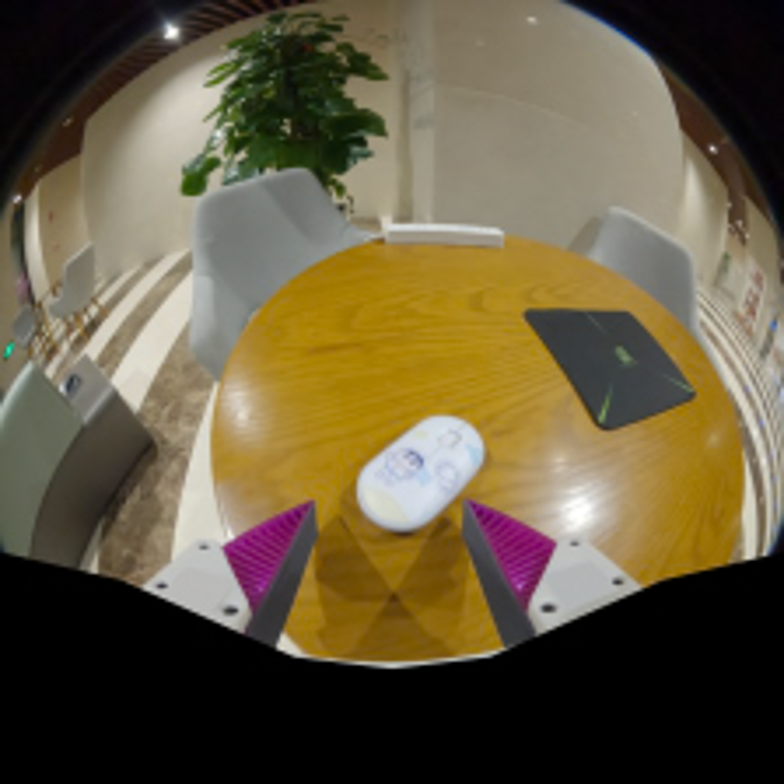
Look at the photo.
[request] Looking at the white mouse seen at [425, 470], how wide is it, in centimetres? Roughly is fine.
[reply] around 6cm
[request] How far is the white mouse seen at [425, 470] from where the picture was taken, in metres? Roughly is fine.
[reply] around 0.20m
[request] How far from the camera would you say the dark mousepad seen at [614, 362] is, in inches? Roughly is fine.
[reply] around 12in
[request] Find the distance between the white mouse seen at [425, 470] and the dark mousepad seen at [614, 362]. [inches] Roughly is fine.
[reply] around 11in
